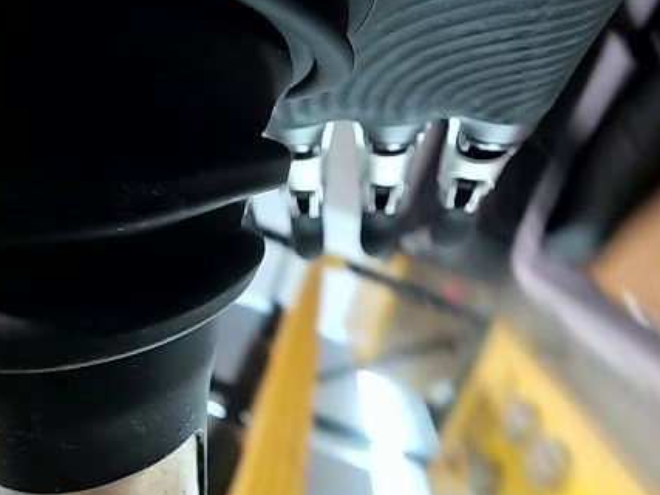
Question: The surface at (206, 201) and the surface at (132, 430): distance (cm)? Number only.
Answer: 3.5

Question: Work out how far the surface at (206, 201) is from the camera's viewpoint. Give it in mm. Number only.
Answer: 54

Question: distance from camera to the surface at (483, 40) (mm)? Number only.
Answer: 75

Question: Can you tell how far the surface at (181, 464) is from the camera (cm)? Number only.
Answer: 7.2

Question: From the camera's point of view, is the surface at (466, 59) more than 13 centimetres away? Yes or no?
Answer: no

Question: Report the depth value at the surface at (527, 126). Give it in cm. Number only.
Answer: 10.1

